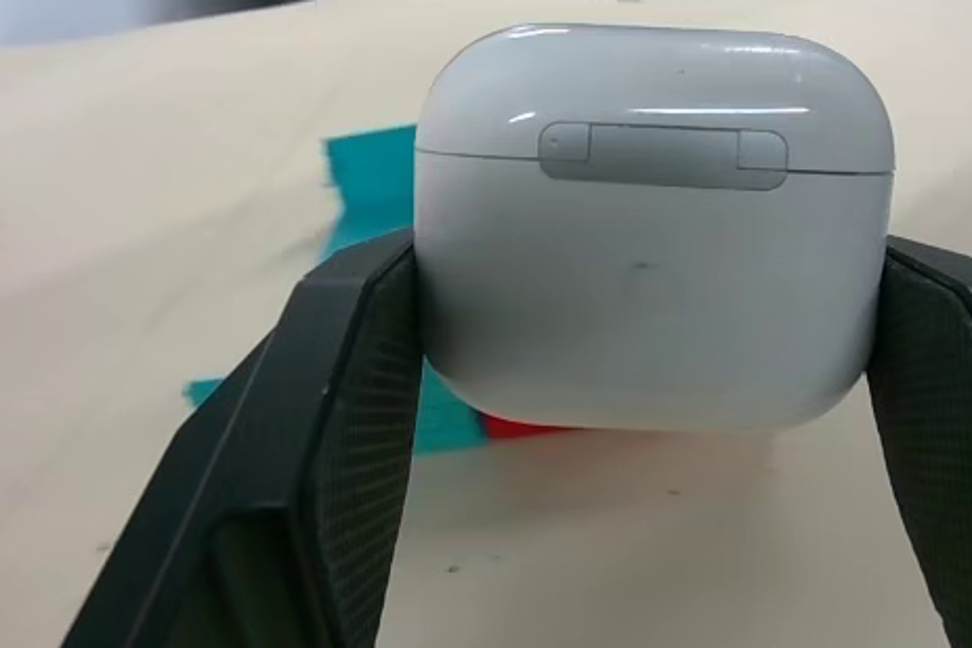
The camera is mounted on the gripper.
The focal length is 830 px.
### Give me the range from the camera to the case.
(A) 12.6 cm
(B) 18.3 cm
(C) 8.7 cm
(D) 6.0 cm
C

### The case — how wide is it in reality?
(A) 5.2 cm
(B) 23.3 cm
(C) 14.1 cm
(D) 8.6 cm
A

